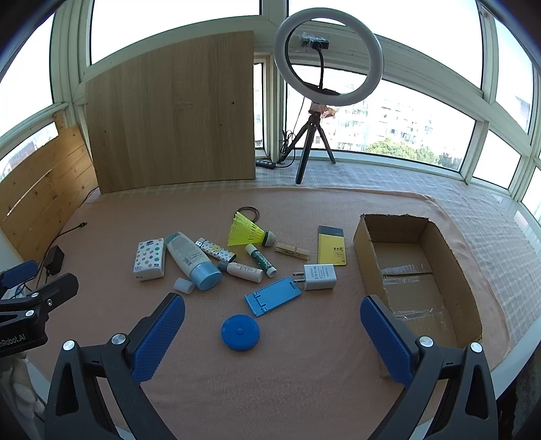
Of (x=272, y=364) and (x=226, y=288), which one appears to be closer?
(x=272, y=364)

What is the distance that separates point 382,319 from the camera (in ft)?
0.258

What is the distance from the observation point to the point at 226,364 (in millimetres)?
225

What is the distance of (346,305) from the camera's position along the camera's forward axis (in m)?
0.285

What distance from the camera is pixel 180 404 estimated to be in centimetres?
17.7

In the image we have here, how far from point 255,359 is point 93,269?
1.238ft

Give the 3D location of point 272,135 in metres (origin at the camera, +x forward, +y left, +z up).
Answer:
(0.561, -0.001, 0.292)

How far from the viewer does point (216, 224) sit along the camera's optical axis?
0.414m

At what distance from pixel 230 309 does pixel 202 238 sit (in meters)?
0.152

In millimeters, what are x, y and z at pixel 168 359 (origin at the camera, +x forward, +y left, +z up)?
(221, 139, -167)

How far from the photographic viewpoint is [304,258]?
0.348 metres

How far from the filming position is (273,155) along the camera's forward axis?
60.4cm

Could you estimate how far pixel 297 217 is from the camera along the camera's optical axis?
0.428 m

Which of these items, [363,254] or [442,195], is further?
[442,195]

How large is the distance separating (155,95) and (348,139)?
24.37 inches

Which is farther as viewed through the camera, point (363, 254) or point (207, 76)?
point (207, 76)

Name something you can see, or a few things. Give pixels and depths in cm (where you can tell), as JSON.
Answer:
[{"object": "cardboard box", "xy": [468, 288]}, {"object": "pink cloth", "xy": [304, 378], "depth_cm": 21.1}]

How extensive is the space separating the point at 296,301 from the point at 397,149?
69.9 centimetres
